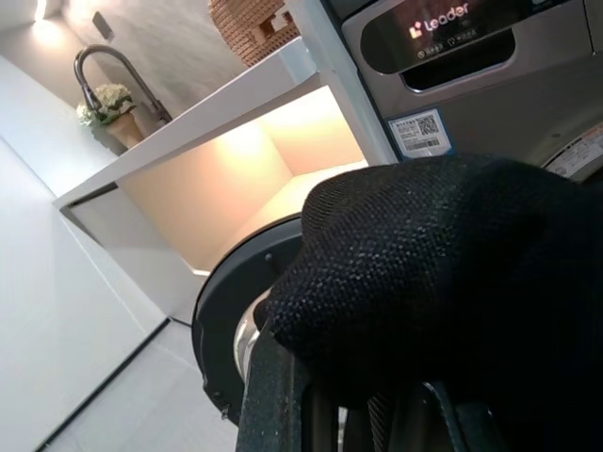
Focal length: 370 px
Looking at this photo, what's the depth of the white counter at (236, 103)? roughly 43.1 cm
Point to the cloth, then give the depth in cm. (443, 274), 7.3 cm
